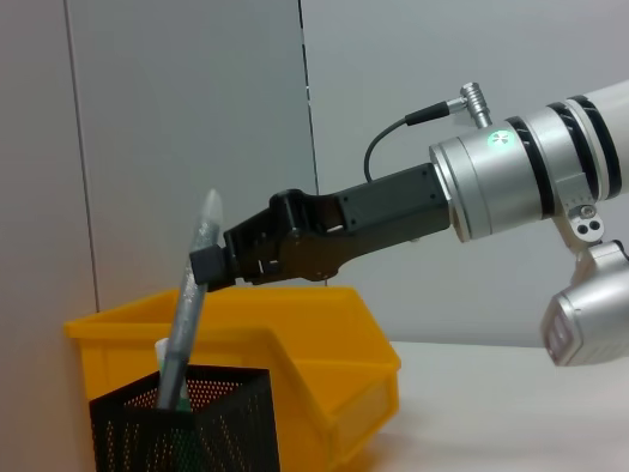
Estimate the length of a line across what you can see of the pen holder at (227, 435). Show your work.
Real size ≈ 9.8 cm
Opposite edges: (91, 418), (273, 418)
Apparent size = 273 - 91 = 182 px
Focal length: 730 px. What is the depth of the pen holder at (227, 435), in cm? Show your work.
Distance from the camera = focal length · real size / apparent size = 730 · 9.8 / 182 = 39.3 cm
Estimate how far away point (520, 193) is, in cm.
38.7
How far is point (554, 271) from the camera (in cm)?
81.9
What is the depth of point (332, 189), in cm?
92.1
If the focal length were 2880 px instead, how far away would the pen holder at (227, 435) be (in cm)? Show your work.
Distance from the camera = focal length · real size / apparent size = 2880 · 9.8 / 182 = 155.1 cm
